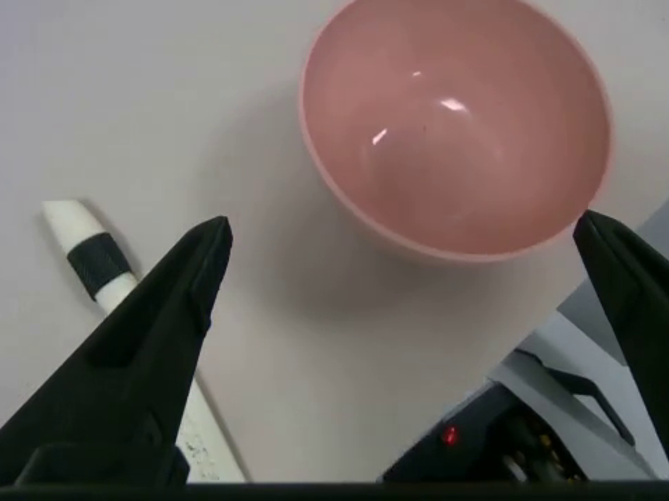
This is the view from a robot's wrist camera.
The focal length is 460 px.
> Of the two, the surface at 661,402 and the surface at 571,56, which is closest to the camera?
The surface at 661,402 is the nearer one.
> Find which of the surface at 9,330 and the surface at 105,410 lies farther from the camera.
That's the surface at 9,330.
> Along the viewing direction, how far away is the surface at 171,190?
The depth is 274 mm.
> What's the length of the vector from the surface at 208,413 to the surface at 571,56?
~253 mm
